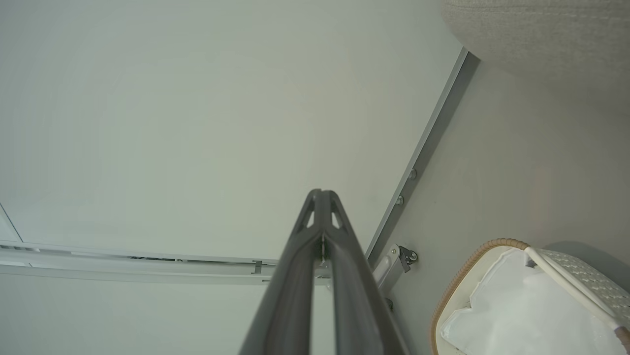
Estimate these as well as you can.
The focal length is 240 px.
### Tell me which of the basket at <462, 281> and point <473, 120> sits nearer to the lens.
the basket at <462, 281>

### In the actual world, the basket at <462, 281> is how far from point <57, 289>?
roughly 96.0 cm

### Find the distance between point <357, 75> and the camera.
roughly 56.9 cm

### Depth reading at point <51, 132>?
roughly 53.5 cm

